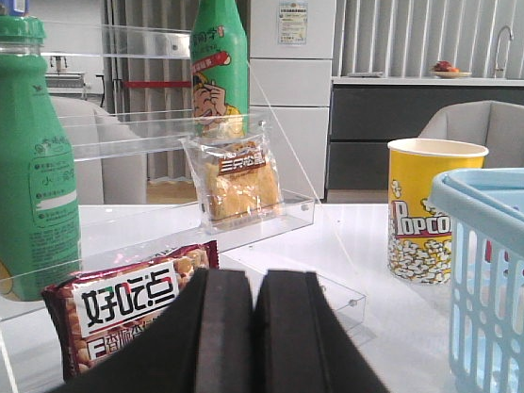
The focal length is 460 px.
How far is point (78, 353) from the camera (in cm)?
32.2
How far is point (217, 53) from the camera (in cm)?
50.8
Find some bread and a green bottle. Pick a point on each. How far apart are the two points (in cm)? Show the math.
Bread: at (233, 178), depth ≈ 48.8 cm
Green bottle: at (28, 163), depth ≈ 32.5 cm
Difference across the image ≈ 13.5 cm
Depth difference = 48.8 - 32.5 = 16.3 cm
Distance = sqrt(difference across the image^2 + depth difference^2) = sqrt(13.5^2 + 16.3^2) = 21.2 cm
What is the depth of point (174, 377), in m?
0.072
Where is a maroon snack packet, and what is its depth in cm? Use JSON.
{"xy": [127, 309], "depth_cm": 34.4}
